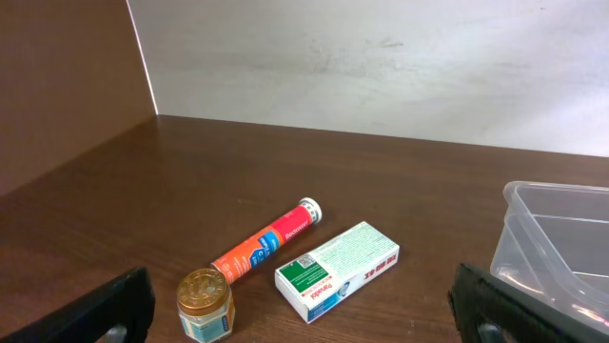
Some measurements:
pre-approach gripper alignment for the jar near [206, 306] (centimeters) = 7.4 left, 11.8 down
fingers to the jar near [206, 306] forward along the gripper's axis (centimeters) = 9.1
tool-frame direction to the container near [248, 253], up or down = down
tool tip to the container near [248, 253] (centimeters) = 22.5
